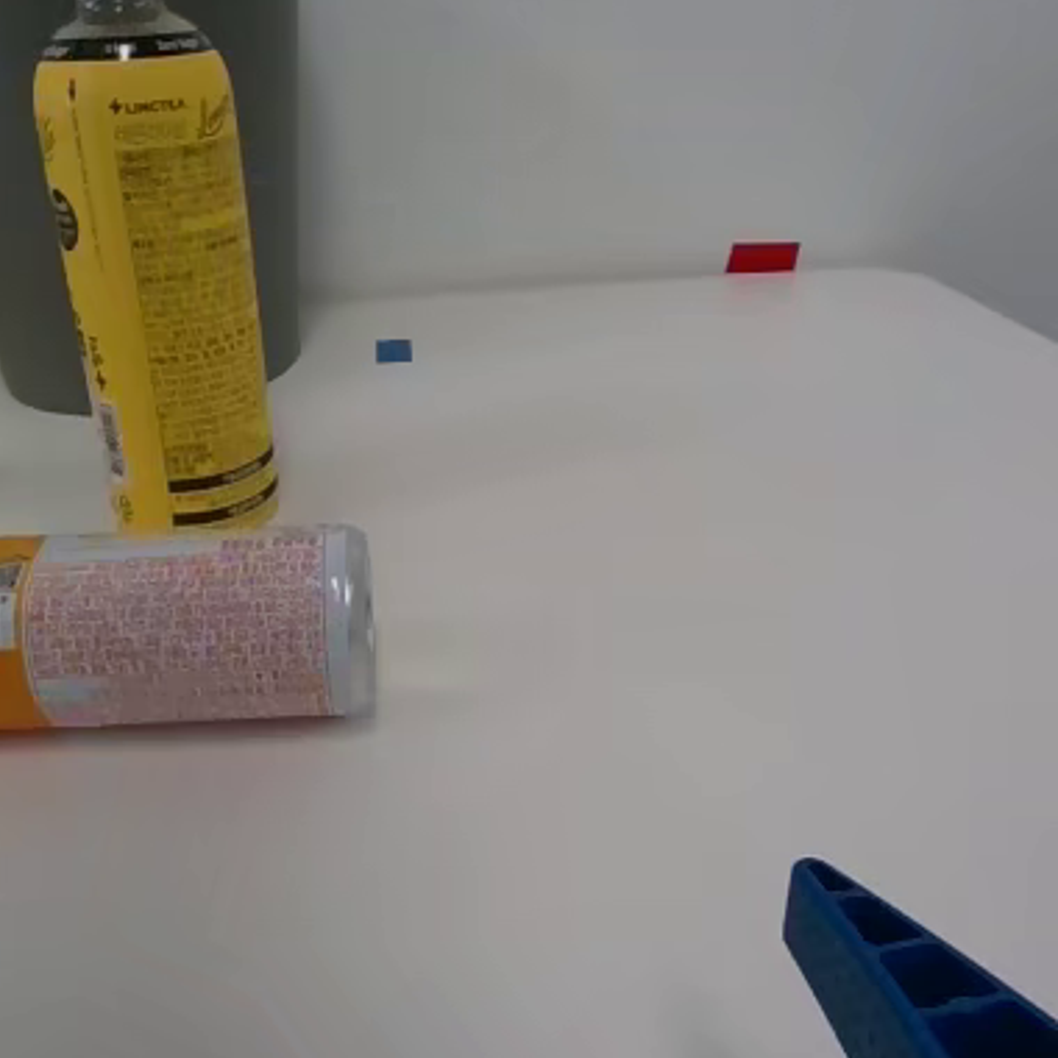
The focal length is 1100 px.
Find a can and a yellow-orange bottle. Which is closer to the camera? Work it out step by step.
Can: pixel (265, 625), depth ≈ 27.6 cm
Yellow-orange bottle: pixel (140, 154), depth ≈ 33.0 cm
Comparison: 27.6 < 33.0
Closer: can
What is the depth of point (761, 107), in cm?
63.2
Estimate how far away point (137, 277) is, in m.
0.35
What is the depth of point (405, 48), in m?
0.60
